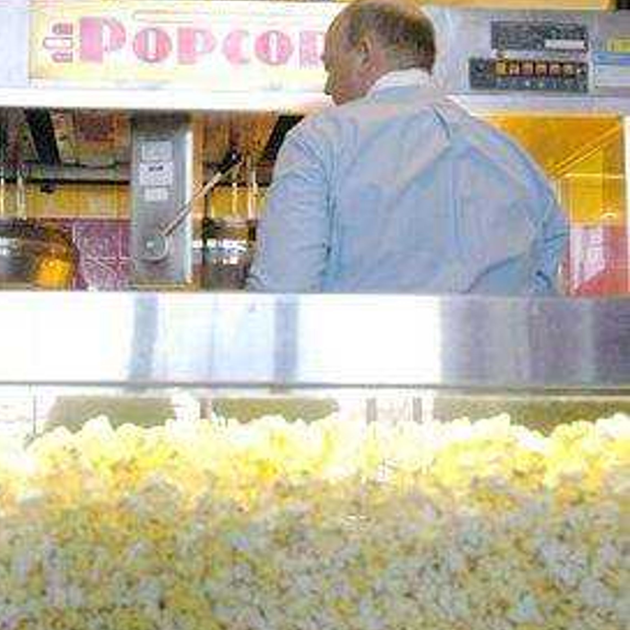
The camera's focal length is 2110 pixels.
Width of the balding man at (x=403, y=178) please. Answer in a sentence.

The balding man at (x=403, y=178) has a width of 56 cm.

